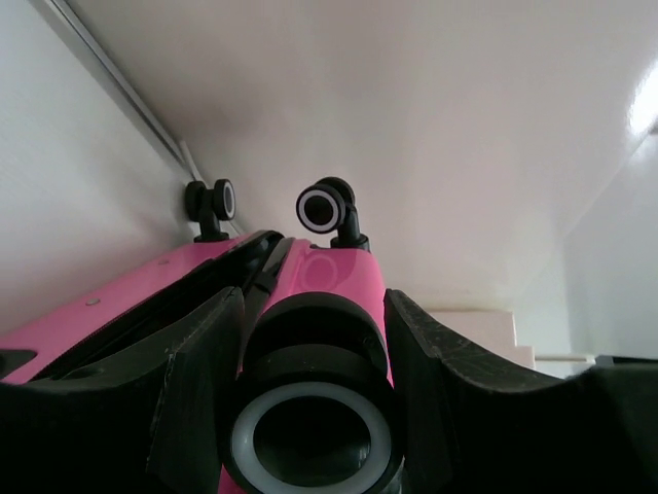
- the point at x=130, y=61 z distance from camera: 0.396 meters
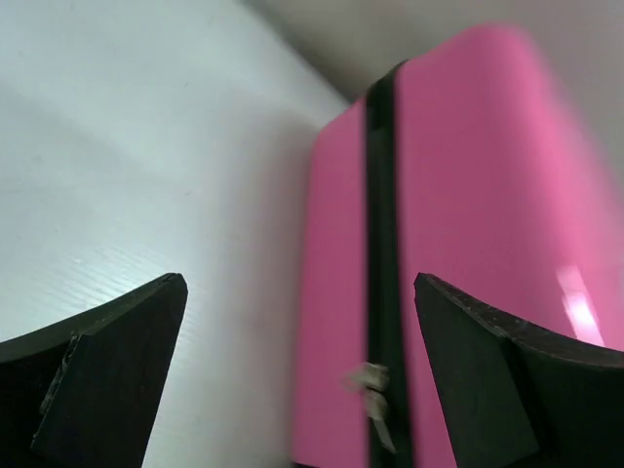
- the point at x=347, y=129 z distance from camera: 0.392 meters
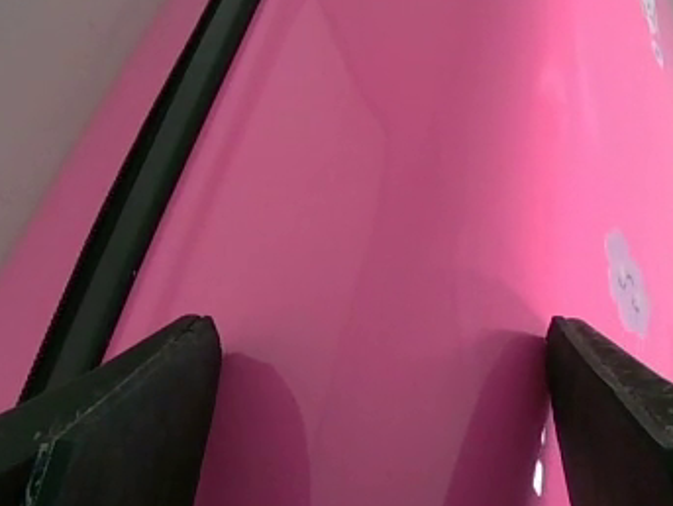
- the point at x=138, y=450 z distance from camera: 0.108 meters
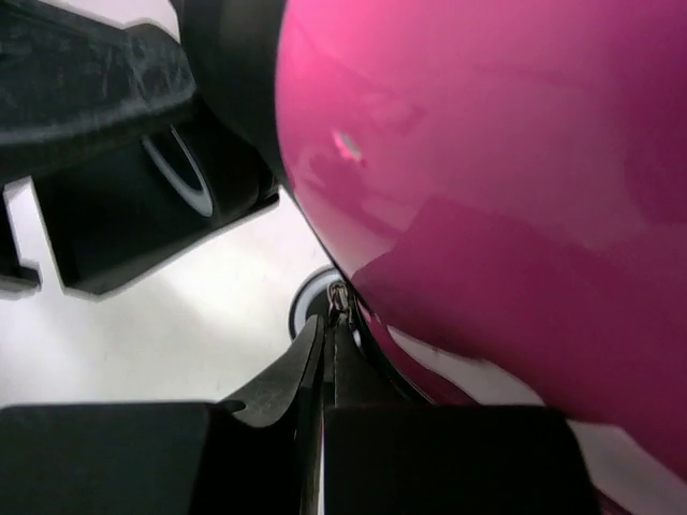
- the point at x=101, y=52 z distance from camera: 0.082 meters
